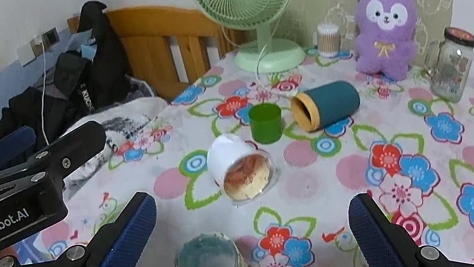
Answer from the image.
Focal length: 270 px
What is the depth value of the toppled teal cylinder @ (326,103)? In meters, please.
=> Measured from the camera, the toppled teal cylinder @ (326,103) is 0.420 meters away.
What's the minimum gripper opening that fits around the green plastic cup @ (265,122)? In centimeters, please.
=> The physical width of the green plastic cup @ (265,122) comes out to 5.0 centimeters.
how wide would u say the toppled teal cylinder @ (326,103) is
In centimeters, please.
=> Side to side, the width of the toppled teal cylinder @ (326,103) is about 6.7 centimeters.
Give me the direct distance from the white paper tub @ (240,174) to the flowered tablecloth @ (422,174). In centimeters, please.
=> The direct distance between the white paper tub @ (240,174) and the flowered tablecloth @ (422,174) works out to 27.2 centimeters.
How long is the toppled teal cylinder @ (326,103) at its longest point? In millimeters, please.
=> Along its longest axis, the toppled teal cylinder @ (326,103) measures 120 millimeters.
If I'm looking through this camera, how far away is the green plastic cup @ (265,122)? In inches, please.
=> The estimated depth of the green plastic cup @ (265,122) from the camera is 16.1 inches.
